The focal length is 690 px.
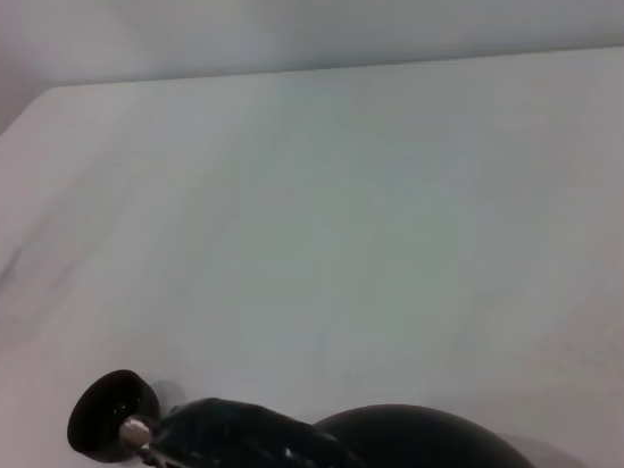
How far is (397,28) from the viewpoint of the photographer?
525 mm

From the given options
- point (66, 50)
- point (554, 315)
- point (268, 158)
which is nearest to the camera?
point (554, 315)

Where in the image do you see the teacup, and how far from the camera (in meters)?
[114,416], 0.408 meters

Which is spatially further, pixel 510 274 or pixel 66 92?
pixel 66 92

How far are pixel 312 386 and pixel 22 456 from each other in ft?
0.701

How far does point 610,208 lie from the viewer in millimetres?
363

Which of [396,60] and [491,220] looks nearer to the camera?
[491,220]

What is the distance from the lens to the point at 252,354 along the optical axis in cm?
41.5

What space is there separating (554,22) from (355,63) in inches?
6.79

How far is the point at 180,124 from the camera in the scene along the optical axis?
65.2 centimetres

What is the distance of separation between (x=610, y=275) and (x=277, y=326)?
19.1cm

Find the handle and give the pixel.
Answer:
(257, 459)

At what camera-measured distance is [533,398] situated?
1.034 ft

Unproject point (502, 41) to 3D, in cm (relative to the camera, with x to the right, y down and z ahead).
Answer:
(13.5, -13.6, 48.9)

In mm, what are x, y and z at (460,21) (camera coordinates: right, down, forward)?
(106, -151, 492)

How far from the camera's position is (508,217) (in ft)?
1.281

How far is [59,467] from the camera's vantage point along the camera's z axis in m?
0.432

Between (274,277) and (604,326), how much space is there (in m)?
0.207

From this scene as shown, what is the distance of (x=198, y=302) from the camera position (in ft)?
1.547
